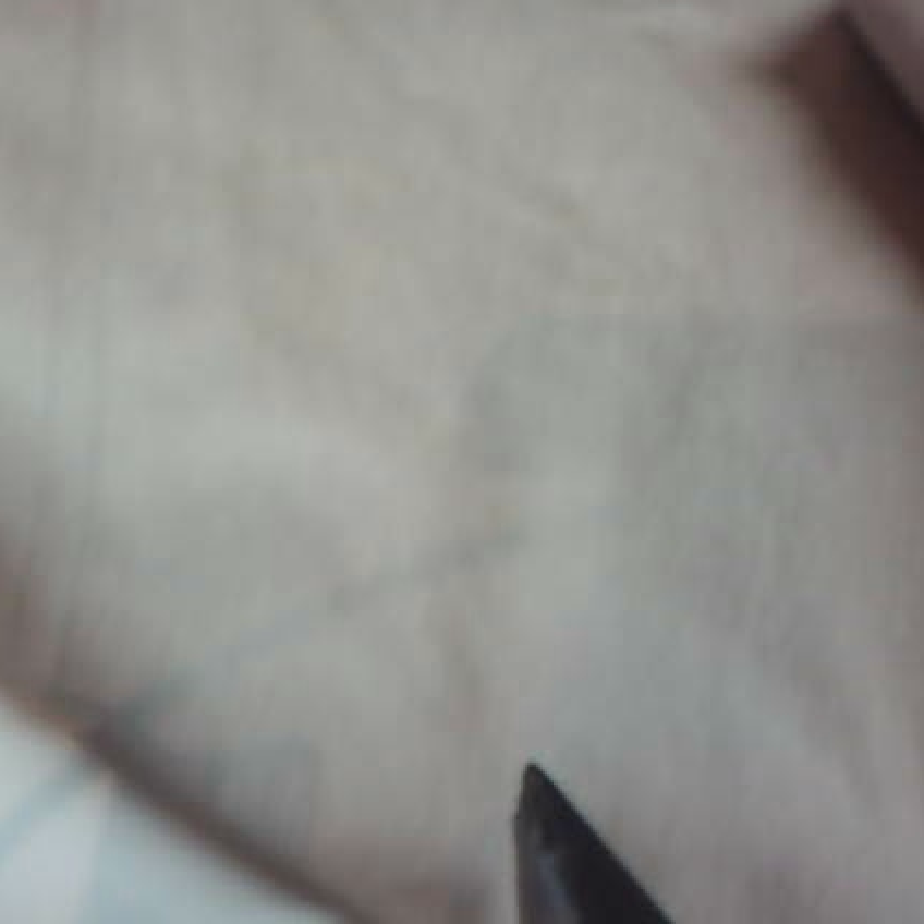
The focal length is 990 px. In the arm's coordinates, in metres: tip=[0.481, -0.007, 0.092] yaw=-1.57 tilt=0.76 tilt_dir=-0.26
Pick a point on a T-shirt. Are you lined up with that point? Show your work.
T-shirt: at (378, 312)
Spot straight below the gripper: (180, 740)
Offset right in the image ≈ 0.027 m
Offset up in the image ≈ 0.066 m
Image right, in the arm's axes = (cos(yaw), sin(yaw)) = (cos(-1.57), sin(-1.57)) = (0.001, -1.000)
Image up, in the arm's axes = (-sin(yaw), cos(yaw)) = (1.000, 0.001)
Move = offset right × image right + offset up × image up = 0.027 × (0.001, -1.000) + 0.066 × (1.000, 0.001) = (0.066, -0.027) m
Goal = tip + move = (0.481, -0.007) + (0.066, -0.027) = (0.547, -0.034) m
Distance to move = √(0.066² + (-0.027)²) = 0.071 m
Lined up (within 0.02 m)? 0.071 ≥ 0.02, so no
